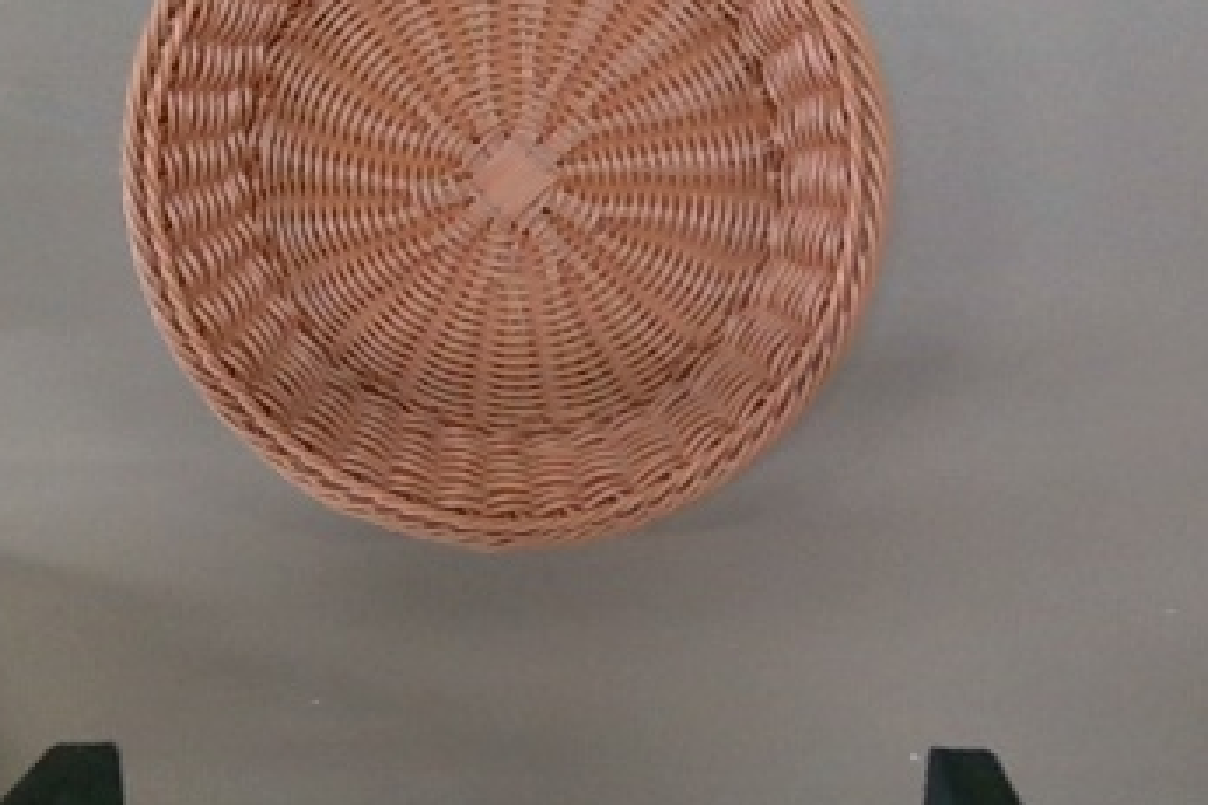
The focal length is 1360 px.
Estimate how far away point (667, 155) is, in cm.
55.8
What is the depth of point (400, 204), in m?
0.564
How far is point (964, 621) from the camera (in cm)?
61.0
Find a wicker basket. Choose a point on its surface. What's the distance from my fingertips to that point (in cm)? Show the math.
Where the fingertips would meet: at (535, 768), depth ≈ 16.3 cm
Wicker basket: at (512, 141), depth ≈ 55.8 cm
Forward = object depth - fingertip depth = 55.8 - 16.3 = 39.5 cm
Right of the fingertips ≈ -3.8 cm
Down from the fingertips ≈ -13.1 cm
Straight-line distance = √(forward² + right² + down²) = √(39.5² + (-3.8)² + (-13.1)²) = 41.8 cm
